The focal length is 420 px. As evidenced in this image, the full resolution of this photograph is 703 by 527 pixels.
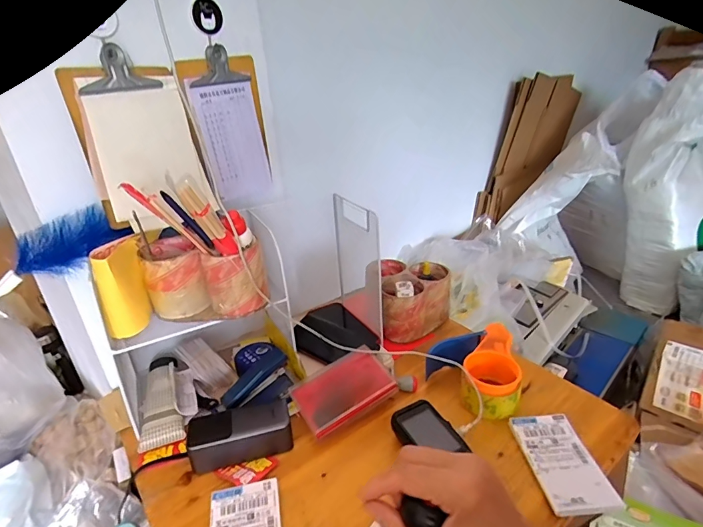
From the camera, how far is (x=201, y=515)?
1.566 feet

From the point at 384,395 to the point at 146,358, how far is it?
15.92 inches

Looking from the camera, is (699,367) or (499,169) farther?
(499,169)

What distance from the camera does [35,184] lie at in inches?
21.07

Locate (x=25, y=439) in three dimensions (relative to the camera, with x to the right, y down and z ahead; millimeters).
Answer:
(-597, 323, 768)

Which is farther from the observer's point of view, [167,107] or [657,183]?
[657,183]

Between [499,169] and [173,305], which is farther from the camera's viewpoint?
[499,169]

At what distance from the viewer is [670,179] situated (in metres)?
1.51

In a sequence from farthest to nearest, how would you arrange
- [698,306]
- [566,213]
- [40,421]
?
[566,213], [698,306], [40,421]

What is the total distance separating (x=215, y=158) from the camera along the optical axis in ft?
2.23

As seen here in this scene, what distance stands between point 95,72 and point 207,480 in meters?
0.53

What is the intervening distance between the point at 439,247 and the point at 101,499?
106.2cm

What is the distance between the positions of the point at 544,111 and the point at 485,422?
175.6 centimetres

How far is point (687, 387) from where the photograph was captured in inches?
37.57

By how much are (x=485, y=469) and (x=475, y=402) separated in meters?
0.32

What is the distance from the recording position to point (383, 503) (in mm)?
288

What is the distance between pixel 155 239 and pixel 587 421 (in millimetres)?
643

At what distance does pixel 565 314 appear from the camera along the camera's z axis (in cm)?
124.9

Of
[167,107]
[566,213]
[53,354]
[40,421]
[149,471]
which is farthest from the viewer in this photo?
[566,213]

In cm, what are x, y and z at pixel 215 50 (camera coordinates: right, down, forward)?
(-20.8, -32.4, 63.8)

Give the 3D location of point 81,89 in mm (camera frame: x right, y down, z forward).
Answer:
(-336, -217, 522)

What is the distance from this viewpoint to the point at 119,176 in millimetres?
545

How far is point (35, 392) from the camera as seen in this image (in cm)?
79.5
